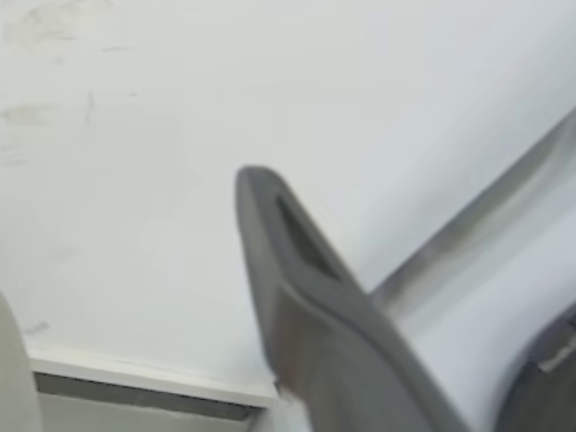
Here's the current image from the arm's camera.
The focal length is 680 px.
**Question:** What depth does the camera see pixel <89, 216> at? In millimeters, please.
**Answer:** 620 mm.

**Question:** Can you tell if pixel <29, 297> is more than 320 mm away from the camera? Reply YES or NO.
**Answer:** YES.

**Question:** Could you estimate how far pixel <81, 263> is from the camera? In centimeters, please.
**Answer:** 65.7 cm.

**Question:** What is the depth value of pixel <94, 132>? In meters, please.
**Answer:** 0.562 m.

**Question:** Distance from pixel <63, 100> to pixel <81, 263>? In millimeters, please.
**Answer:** 194 mm.

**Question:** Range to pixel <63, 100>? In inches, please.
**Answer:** 20.8 in.

